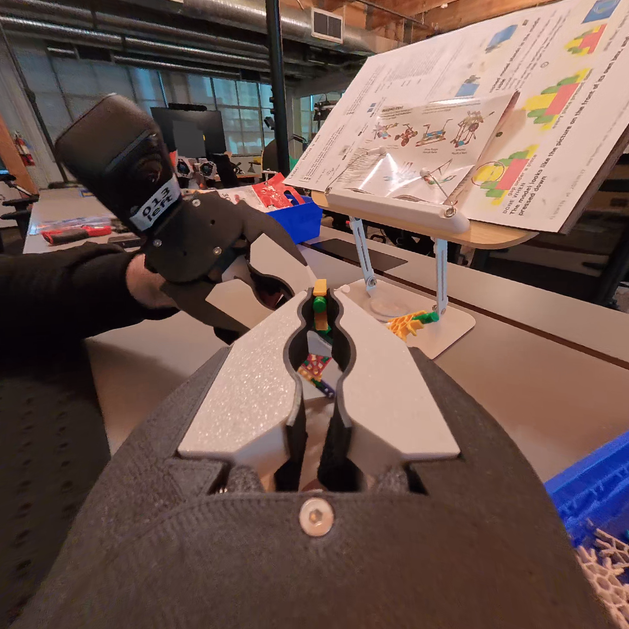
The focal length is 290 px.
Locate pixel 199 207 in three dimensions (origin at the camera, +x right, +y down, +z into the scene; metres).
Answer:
(-0.083, -0.077, 0.211)

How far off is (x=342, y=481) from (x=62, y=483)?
0.211 m

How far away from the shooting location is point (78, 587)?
45 millimetres

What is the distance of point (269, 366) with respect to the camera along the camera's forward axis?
3.40 inches

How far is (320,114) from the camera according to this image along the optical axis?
2224mm

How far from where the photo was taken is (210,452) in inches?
2.50

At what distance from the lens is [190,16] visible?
14.302 ft

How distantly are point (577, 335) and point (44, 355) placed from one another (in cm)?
70.3

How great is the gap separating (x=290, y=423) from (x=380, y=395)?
0.082 feet

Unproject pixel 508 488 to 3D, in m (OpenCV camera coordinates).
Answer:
(0.039, 0.035, 0.056)

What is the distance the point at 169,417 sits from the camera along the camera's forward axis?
0.071 metres

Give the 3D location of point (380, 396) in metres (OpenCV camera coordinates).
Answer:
(0.018, 0.022, 0.076)

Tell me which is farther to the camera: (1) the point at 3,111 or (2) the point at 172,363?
(1) the point at 3,111

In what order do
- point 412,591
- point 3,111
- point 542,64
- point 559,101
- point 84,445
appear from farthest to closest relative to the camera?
point 3,111 > point 542,64 > point 559,101 > point 84,445 > point 412,591

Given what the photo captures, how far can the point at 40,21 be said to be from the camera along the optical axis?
4.412 meters

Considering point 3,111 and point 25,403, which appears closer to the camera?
point 25,403

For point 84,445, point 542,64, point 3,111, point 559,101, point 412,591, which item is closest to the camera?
point 412,591

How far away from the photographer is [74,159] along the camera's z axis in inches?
4.92

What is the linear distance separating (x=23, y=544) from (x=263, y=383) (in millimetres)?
238

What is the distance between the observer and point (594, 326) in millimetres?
420

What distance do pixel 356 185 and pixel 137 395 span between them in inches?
14.56

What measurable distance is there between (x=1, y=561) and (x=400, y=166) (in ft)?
1.628
